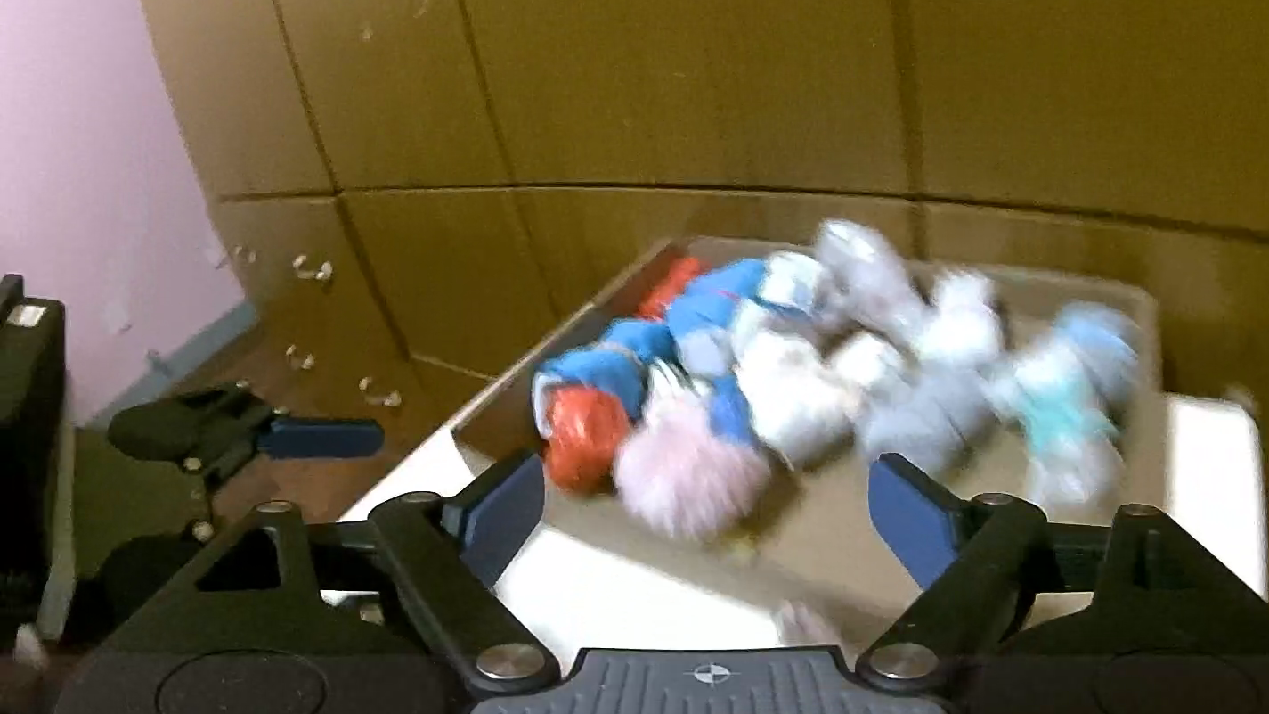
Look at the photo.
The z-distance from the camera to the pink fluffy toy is 27.9cm.
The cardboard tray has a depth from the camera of 27.1cm.
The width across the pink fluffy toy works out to 6.5cm.
